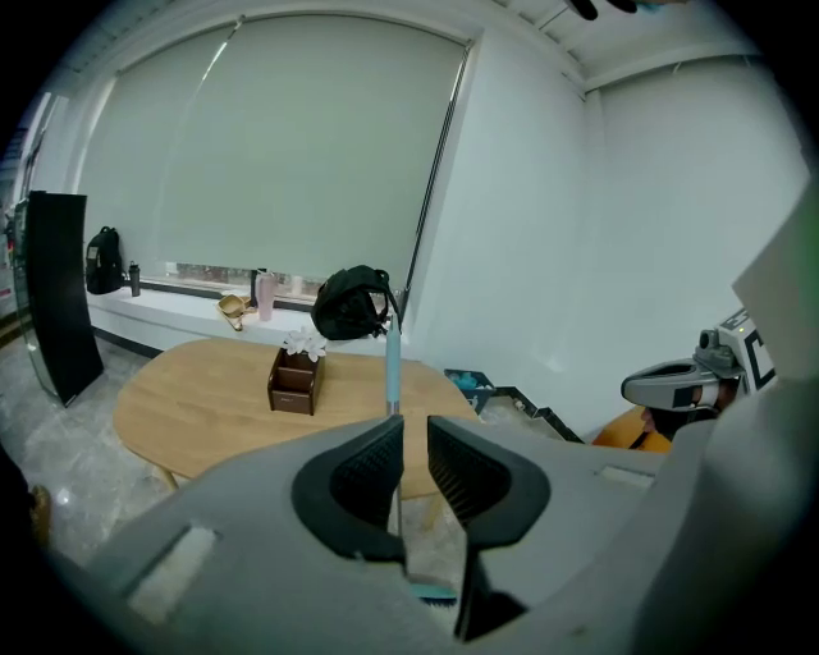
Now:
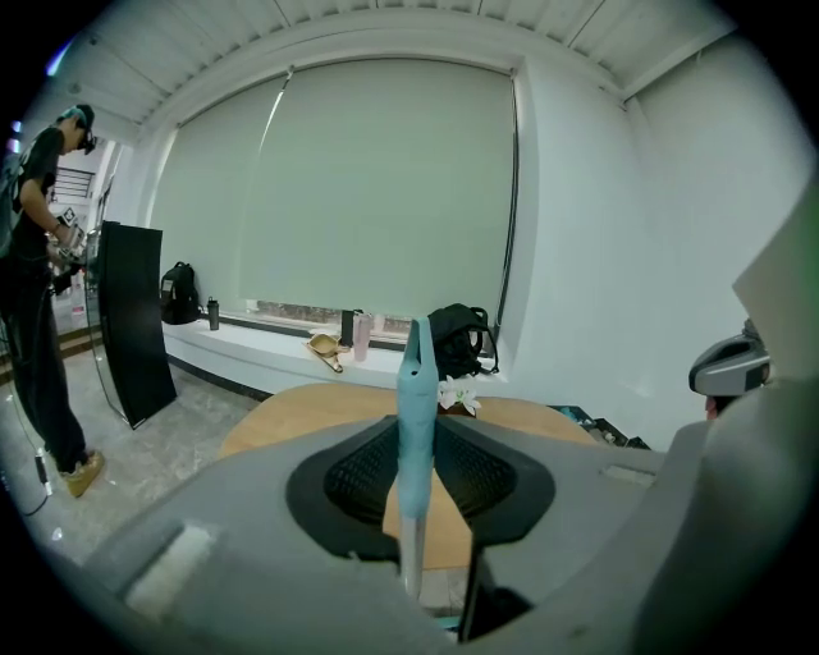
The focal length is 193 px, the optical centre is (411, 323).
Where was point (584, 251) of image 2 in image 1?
[497, 222]
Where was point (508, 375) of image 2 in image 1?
[409, 337]
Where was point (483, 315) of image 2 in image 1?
[384, 277]
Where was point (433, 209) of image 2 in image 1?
[347, 169]
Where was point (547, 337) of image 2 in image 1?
[449, 303]
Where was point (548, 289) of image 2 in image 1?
[452, 256]
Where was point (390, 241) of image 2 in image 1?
[301, 199]
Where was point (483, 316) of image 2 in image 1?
[384, 278]
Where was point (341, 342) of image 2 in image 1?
[250, 303]
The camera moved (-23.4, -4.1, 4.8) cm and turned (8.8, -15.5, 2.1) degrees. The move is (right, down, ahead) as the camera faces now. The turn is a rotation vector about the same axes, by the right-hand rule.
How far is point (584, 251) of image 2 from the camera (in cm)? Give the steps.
Same point in image 1: (497, 222)
Lens distortion: too large to triangulate
Estimated depth ~ 77.8 cm
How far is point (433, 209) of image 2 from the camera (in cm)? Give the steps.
Same point in image 1: (347, 169)
Lens distortion: too large to triangulate
Estimated depth ~ 96.6 cm
